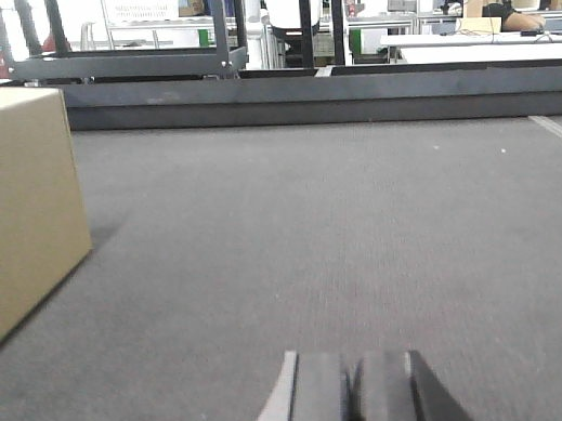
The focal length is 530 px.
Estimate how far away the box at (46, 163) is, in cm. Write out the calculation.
Real size ≈ 16.8 cm
Endpoints: (46, 89), (46, 297)
Size in the image = 297 − 89 = 208 px
Depth = focal length × real size / size in the image = 530 × 16.8 / 208 = 42.8 cm
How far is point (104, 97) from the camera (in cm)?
96.9
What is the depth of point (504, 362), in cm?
34.2
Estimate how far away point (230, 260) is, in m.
0.50
